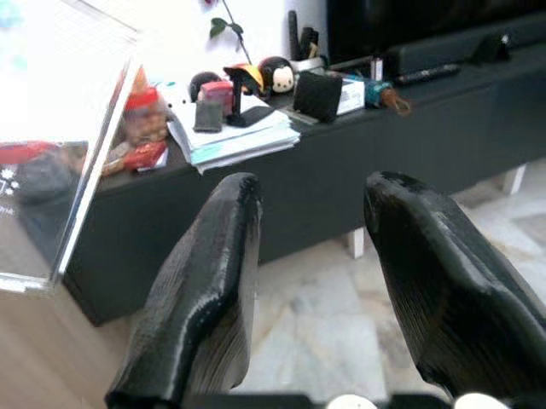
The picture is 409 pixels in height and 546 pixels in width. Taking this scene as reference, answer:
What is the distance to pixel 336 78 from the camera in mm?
756

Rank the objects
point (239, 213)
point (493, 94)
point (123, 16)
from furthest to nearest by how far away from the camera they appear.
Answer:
point (493, 94) > point (123, 16) > point (239, 213)

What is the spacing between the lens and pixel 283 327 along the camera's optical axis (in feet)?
3.11

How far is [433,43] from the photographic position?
922mm

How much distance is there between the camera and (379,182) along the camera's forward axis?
8.6 cm

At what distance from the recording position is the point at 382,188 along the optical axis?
82 mm

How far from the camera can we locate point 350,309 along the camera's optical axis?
0.97 metres

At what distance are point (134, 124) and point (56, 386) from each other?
21.59 inches

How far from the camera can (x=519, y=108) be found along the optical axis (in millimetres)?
911

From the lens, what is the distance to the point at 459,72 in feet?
3.01

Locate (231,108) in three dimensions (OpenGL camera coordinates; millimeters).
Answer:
(-82, 189, -721)

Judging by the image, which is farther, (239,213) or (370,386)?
(370,386)

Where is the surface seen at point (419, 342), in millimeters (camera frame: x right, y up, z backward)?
(31, -30, -70)

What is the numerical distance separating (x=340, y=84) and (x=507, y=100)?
474 mm

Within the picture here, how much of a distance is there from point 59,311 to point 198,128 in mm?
447

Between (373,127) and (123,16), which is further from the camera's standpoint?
(373,127)

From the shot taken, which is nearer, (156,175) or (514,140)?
(156,175)

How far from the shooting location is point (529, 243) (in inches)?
41.18

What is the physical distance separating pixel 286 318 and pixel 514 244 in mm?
734

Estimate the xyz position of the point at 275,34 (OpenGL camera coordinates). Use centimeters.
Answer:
(1.3, 47.9, -100.2)

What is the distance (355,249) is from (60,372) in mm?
813

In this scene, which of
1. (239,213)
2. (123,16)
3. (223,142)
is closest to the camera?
(239,213)

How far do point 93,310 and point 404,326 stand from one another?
2.847 ft
